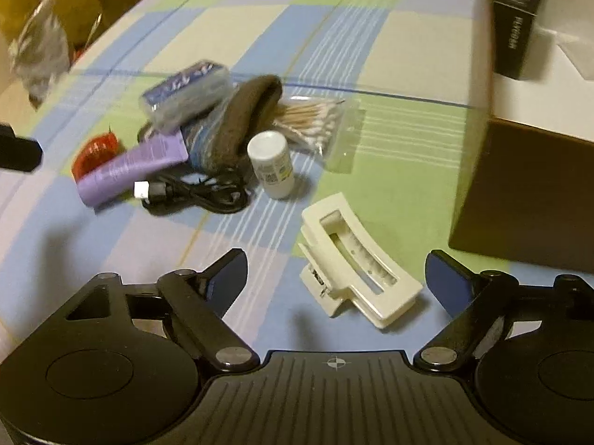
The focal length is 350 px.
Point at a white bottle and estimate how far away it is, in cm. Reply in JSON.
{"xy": [267, 150], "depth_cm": 22.7}
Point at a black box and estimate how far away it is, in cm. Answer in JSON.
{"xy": [517, 4], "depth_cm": 26.4}
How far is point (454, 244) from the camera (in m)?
0.21
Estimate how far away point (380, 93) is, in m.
0.32
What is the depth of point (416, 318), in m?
0.20
